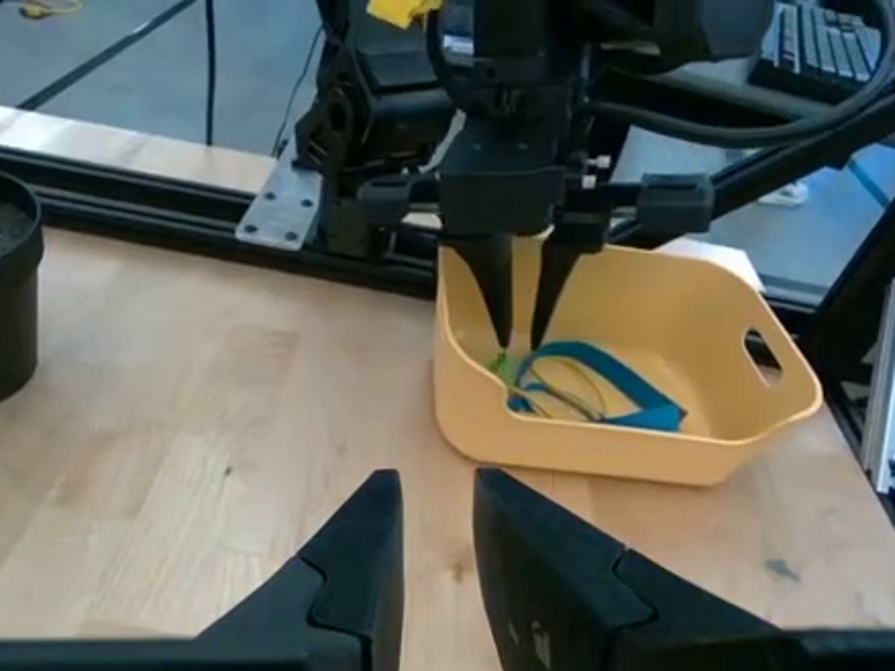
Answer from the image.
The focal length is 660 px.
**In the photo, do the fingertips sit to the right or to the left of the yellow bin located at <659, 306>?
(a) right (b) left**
b

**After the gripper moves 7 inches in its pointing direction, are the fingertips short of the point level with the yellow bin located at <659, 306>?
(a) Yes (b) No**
a

